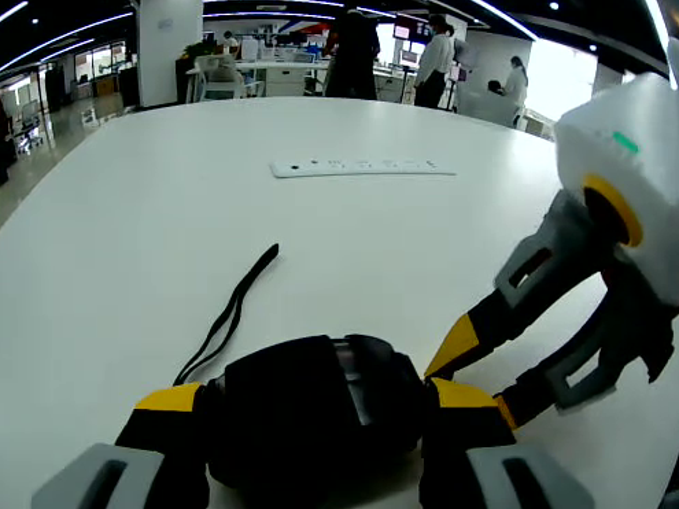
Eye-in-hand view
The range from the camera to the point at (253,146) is 43 cm.
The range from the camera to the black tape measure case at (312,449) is 7 cm.
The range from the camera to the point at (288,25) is 484 cm.
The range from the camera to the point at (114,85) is 350 cm.
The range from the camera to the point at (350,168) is 40 cm.
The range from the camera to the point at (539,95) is 413 cm.
